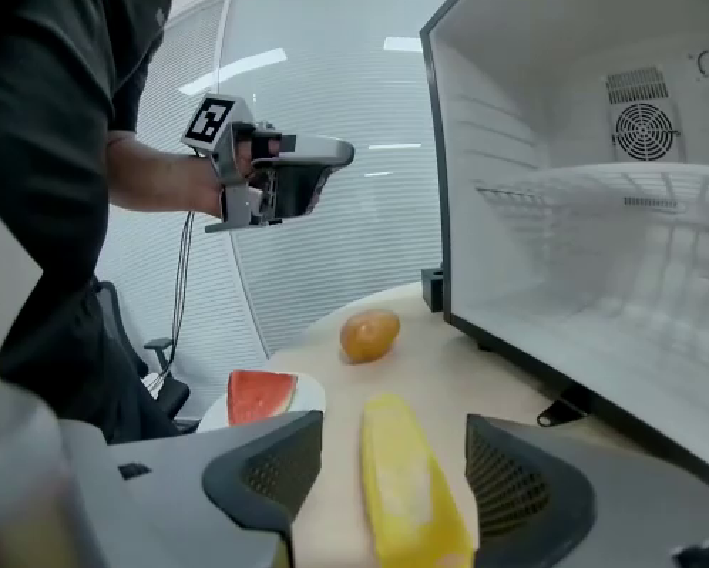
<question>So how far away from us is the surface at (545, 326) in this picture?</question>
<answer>18.6 centimeters</answer>
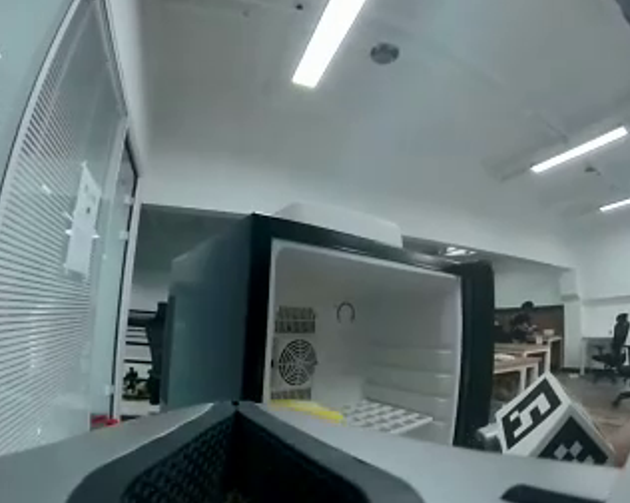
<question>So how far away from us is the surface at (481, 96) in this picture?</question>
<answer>297.7 centimeters</answer>
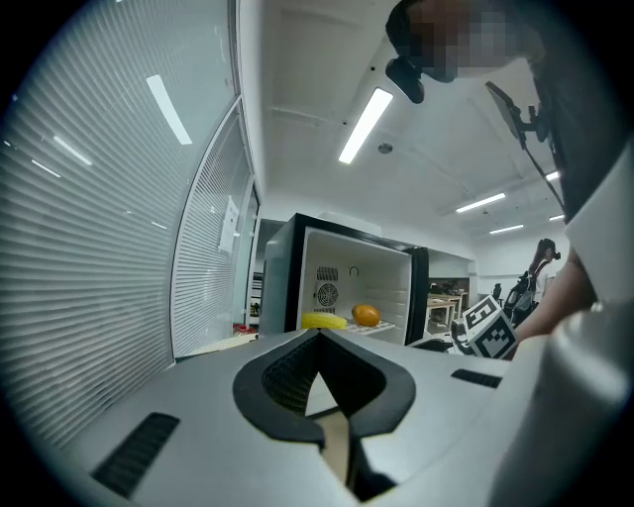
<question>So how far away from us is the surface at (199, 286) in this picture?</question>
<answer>82.8 centimeters</answer>
